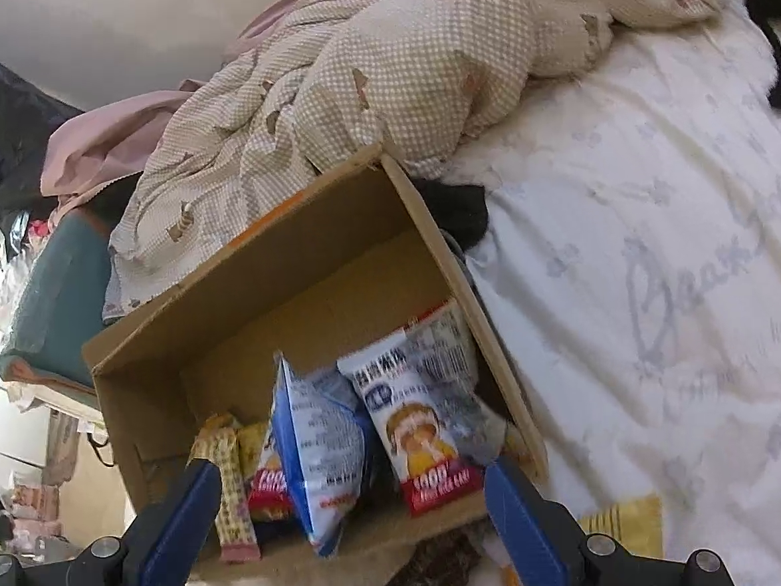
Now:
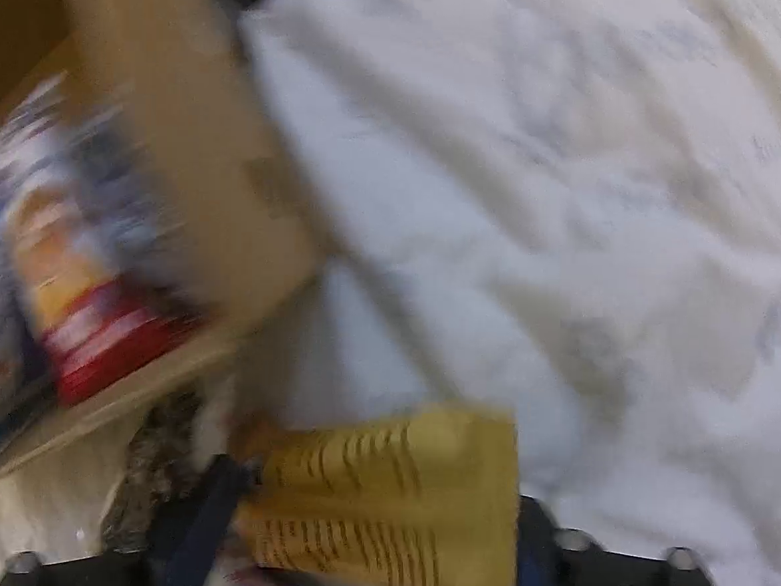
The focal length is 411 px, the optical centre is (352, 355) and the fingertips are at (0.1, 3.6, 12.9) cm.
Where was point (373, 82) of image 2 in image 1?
[557, 328]
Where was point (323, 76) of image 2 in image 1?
[524, 317]
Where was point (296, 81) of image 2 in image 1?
[509, 322]
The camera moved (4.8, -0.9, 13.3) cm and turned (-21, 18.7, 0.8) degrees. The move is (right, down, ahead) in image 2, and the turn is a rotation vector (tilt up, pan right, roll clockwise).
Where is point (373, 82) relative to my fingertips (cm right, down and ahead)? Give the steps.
In image 1: (557, 328)
Lens distortion: too large to triangulate
Estimated depth ≈ 14.1 cm
Right of the camera ≈ 0.9 cm
Down from the camera ≈ -11.2 cm
Offset = (right, down, depth) - fingertips = (0.9, -11.2, 14.1) - (0.1, 3.6, 12.9) = (0.8, -14.8, 1.2) cm
Is that point where the fingertips would close? no
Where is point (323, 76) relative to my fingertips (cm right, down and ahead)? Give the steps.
In image 1: (524, 317)
Lens distortion: too large to triangulate
Estimated depth ≈ 15.0 cm
Right of the camera ≈ -1.3 cm
Down from the camera ≈ -12.3 cm
Offset = (right, down, depth) - fingertips = (-1.3, -12.3, 15.0) - (0.1, 3.6, 12.9) = (-1.4, -15.9, 2.1) cm
Is that point where the fingertips would close? no
